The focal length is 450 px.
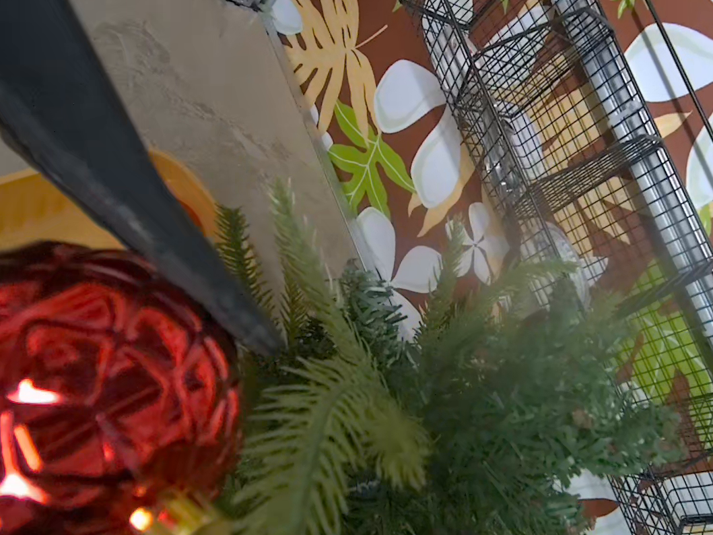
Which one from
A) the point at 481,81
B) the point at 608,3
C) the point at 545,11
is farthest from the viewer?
the point at 545,11

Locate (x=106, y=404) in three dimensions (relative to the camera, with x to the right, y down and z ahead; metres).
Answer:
(-0.032, 0.018, 0.068)

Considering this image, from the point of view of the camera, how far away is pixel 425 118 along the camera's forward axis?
0.606 m

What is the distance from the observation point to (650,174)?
1.270 ft

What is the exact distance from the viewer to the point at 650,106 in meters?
0.403

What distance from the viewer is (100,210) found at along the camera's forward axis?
77 millimetres

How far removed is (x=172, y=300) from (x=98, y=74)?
0.032m

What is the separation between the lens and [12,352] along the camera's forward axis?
0.220 ft

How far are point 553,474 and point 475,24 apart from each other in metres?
0.504

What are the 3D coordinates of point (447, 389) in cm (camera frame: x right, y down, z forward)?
(3.8, 4.6, 17.9)

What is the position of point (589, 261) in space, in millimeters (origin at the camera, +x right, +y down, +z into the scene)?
(259, -7, 463)

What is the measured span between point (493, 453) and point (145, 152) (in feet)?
0.493

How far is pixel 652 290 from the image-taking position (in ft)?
1.363

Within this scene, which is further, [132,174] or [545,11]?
[545,11]

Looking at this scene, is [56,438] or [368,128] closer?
[56,438]

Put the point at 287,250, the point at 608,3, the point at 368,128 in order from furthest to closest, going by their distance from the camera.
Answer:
the point at 368,128, the point at 608,3, the point at 287,250

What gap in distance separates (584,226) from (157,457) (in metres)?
0.486

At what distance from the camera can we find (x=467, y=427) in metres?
0.174

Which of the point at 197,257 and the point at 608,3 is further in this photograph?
the point at 608,3

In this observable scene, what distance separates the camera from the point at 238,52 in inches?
26.90

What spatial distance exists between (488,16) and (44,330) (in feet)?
1.831

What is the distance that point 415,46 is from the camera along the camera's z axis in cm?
60.2
